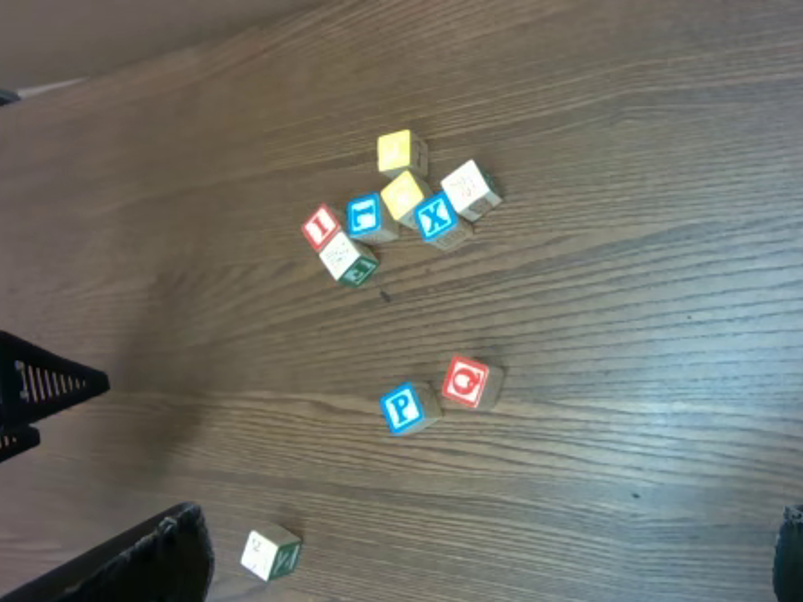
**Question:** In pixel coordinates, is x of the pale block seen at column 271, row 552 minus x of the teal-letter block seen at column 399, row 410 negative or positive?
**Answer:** negative

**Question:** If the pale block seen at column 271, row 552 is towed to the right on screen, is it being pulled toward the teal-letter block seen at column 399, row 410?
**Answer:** yes

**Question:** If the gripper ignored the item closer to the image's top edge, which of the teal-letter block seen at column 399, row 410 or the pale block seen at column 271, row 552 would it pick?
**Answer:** the pale block

